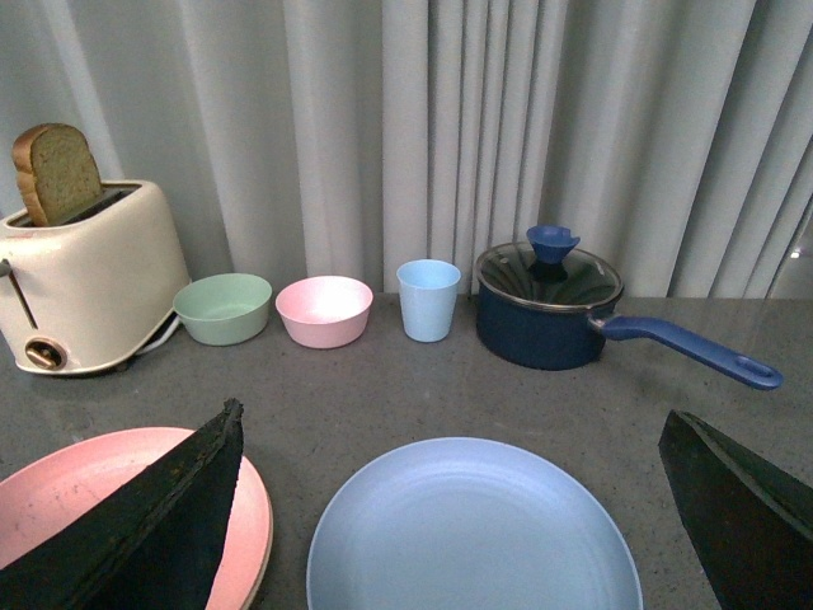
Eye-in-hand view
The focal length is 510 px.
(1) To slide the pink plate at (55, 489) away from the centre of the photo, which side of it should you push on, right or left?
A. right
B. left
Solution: A
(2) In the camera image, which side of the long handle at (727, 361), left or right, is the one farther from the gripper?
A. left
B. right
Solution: B
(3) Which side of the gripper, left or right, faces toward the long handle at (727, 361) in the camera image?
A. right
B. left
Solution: A
